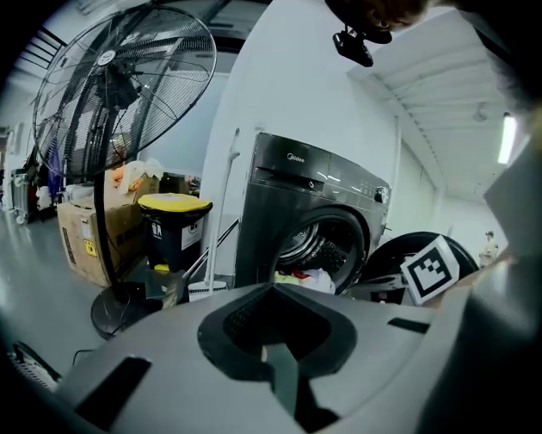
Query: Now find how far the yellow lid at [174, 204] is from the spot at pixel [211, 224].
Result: approx 38.2 cm
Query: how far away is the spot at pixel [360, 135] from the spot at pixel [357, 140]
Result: Close to 8.3 cm.
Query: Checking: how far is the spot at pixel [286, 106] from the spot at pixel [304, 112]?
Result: approx 16.8 cm
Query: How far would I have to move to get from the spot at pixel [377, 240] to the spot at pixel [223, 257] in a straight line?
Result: I'd say 93.1 cm.
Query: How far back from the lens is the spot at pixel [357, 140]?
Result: It's about 110.2 cm away.
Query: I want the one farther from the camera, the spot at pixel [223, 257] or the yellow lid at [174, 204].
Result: The spot at pixel [223, 257] sits farther back.
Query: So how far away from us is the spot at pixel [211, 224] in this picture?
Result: 96.0 cm from the camera.
